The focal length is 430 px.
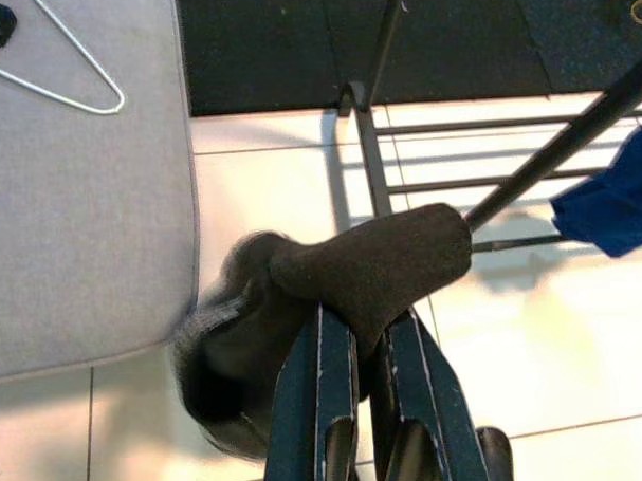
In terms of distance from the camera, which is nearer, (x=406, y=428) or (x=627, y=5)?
(x=406, y=428)

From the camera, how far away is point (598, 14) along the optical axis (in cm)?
100.5

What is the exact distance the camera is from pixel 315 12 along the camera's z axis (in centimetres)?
91.2

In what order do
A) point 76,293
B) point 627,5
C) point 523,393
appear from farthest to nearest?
point 627,5 → point 523,393 → point 76,293

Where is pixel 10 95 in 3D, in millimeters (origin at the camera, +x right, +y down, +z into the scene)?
(-274, -128, 382)

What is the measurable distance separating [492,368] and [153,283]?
22.08 inches

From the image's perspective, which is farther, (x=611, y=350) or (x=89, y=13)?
(x=611, y=350)

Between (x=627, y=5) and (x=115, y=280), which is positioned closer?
(x=115, y=280)

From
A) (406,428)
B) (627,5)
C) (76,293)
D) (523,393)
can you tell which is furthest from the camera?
(627,5)

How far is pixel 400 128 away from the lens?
0.82 metres

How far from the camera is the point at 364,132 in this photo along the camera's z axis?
77.2cm

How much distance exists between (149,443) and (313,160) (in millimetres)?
528

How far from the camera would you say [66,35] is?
1.345 feet

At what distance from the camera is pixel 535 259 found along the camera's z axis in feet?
2.49

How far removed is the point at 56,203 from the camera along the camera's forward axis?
0.35 meters

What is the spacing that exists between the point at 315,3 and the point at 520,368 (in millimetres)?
823

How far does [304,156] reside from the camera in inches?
31.54

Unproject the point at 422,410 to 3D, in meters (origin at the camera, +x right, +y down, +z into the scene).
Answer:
(0.016, 0.027, 0.069)

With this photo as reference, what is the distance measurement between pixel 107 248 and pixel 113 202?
1.60 inches

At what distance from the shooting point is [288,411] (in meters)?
0.07

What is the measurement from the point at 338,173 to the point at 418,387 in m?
0.74

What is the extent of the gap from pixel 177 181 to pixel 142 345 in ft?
0.47

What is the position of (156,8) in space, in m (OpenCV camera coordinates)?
(-0.170, -0.239, 0.443)
